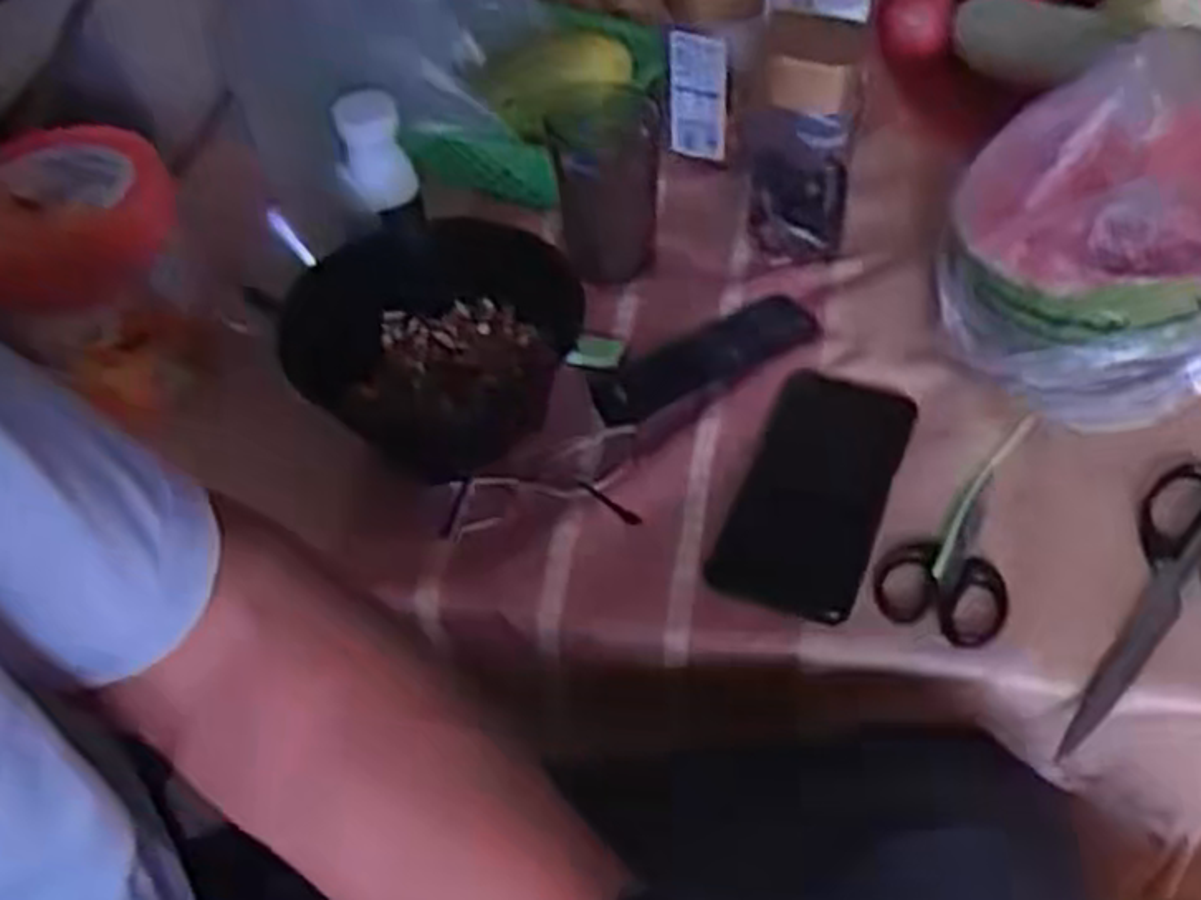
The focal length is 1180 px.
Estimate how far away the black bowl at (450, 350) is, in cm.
70.9
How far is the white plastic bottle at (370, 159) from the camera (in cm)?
77.1
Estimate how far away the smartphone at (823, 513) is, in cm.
66.4
